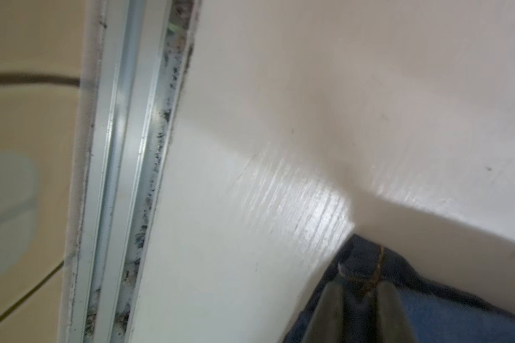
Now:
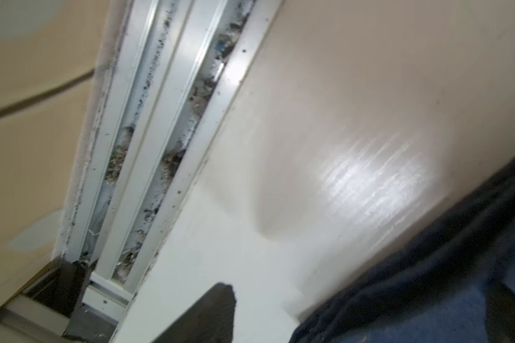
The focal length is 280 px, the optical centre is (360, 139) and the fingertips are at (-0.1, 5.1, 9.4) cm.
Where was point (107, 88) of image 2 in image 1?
[76, 269]
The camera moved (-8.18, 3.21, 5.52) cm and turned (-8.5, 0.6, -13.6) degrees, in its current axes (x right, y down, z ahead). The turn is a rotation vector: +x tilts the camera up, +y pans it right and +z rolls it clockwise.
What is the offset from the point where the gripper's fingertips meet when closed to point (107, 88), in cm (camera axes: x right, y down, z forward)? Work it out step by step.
Match in image 1: (76, 269)
Lens distortion: small, but non-square pixels can throw off triangulation
Estimated depth ≈ 15.0 cm
Right of the camera = (x - centre x) · depth / focal length = (107 - 360) · 15.0 / 280 = -13.6 cm
Down from the camera = (y - centre y) · depth / focal length = (88 - 139) · 15.0 / 280 = -2.7 cm
Offset = (right, down, depth) - fingertips = (-13.6, -2.7, 15.0) - (-0.1, 5.1, 9.4) = (-13.5, -7.8, 5.6) cm
Between the fingers? no
